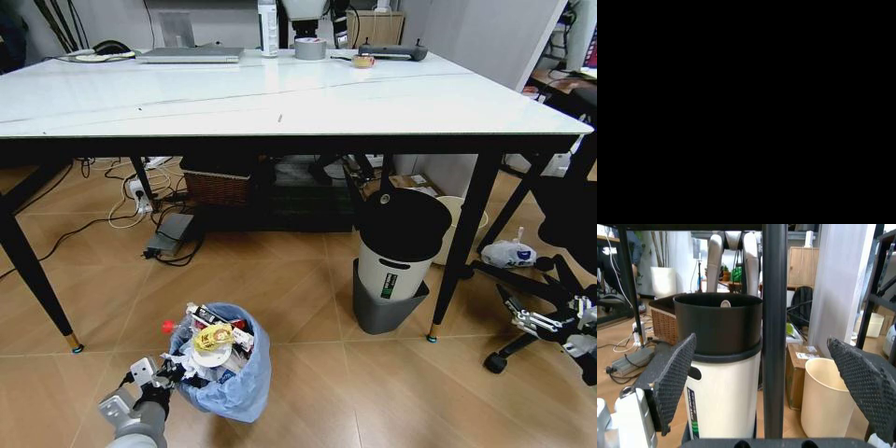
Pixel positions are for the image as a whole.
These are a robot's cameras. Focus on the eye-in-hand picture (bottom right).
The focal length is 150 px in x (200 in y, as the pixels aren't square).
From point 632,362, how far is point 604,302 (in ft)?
4.757

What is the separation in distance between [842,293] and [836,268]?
13.8cm

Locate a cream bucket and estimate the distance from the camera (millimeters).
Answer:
(823,397), 582 millimeters

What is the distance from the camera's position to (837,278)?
772 millimetres

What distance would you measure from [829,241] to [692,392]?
100.7 centimetres

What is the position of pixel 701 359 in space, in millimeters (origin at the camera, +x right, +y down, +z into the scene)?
(-86, 34, 295)

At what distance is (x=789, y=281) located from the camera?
6.775 ft

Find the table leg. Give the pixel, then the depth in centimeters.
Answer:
(774, 331), 27.0 centimeters

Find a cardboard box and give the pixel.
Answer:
[800, 369]

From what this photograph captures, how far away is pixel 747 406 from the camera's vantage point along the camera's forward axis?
354mm

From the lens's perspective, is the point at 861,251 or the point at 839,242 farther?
the point at 839,242

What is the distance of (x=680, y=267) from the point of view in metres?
2.789

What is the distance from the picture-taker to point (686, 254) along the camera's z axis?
2.704 m

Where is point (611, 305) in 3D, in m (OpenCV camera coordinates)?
(-1.756, -0.300, 1.966)

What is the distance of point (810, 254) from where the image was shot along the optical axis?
6.408 ft

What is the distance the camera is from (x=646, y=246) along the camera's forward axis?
2810mm

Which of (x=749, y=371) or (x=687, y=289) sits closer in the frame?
(x=749, y=371)

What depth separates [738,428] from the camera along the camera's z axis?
13.69 inches

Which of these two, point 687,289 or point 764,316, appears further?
point 687,289

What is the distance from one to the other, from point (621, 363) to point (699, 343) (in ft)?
3.456
